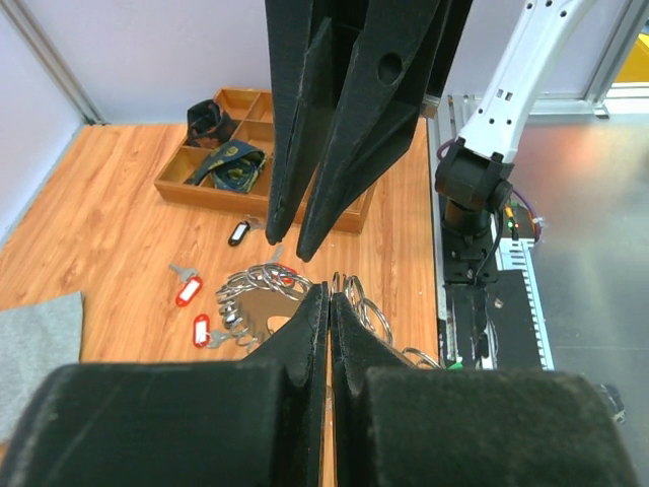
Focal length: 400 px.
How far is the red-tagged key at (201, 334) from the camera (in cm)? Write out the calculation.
Actual size ~ 4.5 cm
Edges: (201, 315), (201, 347)
Apparent size = 347 - 315 = 32 px
Depth = focal length * actual size / apparent size = 400 * 4.5 / 32 = 56.2 cm
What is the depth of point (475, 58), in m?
0.700
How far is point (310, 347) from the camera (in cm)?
8.8
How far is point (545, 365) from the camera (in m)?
0.462
